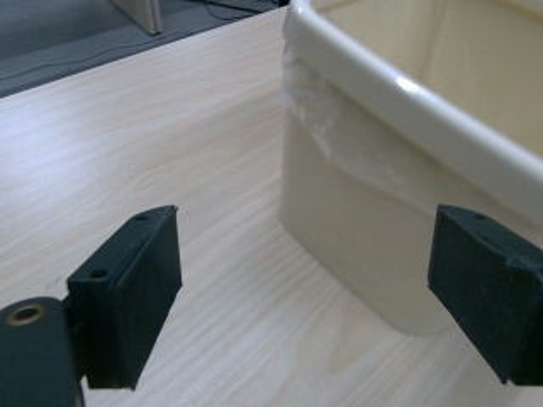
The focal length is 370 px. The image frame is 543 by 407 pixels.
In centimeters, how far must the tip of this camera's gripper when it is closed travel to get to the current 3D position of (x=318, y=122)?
7.0

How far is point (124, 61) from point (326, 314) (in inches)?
12.86

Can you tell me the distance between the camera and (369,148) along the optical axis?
15.3cm

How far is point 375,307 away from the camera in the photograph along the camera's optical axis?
9.11 inches

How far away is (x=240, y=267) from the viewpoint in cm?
24.8

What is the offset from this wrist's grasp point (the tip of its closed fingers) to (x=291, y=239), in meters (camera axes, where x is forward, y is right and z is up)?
(0.152, 0.002, -0.020)

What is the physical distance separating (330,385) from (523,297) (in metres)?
0.165

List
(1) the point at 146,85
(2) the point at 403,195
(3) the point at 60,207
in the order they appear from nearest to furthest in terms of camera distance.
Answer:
(2) the point at 403,195
(3) the point at 60,207
(1) the point at 146,85

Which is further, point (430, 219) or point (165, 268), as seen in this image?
point (430, 219)

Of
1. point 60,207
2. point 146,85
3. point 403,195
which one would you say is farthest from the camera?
point 146,85

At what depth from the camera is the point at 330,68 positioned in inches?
5.80

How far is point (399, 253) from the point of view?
185 millimetres

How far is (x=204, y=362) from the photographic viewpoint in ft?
0.687

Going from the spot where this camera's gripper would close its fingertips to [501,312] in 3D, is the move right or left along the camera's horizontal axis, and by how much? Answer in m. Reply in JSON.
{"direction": "right", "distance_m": 0.034}

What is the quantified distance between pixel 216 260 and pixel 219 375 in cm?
7.3

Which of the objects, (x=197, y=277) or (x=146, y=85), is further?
(x=146, y=85)

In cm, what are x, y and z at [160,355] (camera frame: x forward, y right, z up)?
(20.9, -6.3, -8.7)

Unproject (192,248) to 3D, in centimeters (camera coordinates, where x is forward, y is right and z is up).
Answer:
(25.4, -5.4, -3.1)

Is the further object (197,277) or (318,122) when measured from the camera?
(197,277)

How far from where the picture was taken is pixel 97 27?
5.296 feet

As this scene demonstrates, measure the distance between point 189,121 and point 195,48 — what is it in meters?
0.125

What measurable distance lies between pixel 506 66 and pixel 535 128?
0.146 ft

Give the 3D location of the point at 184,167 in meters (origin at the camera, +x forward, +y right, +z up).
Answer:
(0.299, -0.071, 0.030)

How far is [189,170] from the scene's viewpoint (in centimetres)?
29.8

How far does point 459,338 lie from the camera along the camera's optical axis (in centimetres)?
23.0

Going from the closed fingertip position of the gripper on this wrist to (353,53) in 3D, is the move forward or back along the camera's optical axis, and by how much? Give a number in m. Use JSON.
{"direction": "forward", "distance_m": 0.026}

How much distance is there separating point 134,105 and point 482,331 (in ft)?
1.105
